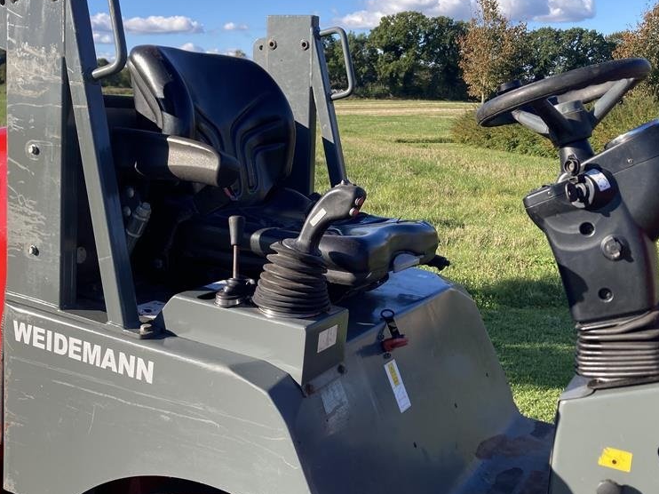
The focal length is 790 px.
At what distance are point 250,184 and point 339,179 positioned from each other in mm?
520

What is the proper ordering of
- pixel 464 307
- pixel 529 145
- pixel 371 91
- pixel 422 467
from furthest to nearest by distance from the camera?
pixel 371 91 → pixel 529 145 → pixel 464 307 → pixel 422 467

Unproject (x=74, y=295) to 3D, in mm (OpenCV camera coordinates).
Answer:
(-681, 129, 2122)

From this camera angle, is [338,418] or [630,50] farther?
[630,50]

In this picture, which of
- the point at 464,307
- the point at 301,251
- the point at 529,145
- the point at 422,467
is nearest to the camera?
the point at 301,251

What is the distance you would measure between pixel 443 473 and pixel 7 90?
5.43 ft

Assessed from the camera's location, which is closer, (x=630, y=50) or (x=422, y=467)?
(x=422, y=467)

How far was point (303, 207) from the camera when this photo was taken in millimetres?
3042

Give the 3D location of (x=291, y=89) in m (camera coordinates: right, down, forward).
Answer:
(-0.16, -0.66, 3.32)

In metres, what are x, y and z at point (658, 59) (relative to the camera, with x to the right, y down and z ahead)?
(12.39, -7.07, 29.33)

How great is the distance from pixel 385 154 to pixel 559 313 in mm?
17164

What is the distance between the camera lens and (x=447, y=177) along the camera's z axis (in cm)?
1748

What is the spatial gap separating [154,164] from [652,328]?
52.0 inches

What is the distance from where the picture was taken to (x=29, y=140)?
2.11 metres

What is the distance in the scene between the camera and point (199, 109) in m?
2.71

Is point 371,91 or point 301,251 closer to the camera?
point 301,251

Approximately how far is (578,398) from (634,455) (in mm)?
178

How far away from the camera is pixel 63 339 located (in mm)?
2062

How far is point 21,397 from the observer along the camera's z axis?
7.11 feet

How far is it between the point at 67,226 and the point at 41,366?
381 millimetres

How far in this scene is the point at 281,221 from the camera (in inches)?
113

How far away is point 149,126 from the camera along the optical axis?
8.30 feet

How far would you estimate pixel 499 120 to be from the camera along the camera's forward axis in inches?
85.8
